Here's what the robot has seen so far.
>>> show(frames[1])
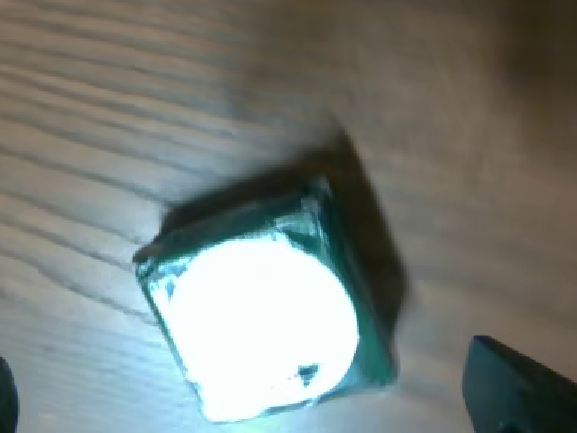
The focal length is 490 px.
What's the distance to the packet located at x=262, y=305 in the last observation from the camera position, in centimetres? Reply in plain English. Depth: 14.3 cm.
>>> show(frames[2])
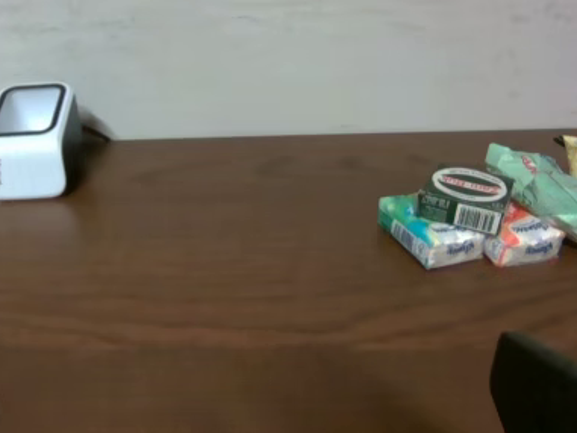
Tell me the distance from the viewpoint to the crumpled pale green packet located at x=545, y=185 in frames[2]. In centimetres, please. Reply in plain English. It's 41.4 cm away.
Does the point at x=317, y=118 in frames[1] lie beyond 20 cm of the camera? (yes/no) no
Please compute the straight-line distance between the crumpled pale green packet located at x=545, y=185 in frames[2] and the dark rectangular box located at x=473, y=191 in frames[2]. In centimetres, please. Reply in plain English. That's roughly 6.2 cm.
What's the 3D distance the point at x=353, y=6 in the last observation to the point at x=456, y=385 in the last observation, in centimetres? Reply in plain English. That's roughly 40.9 cm.
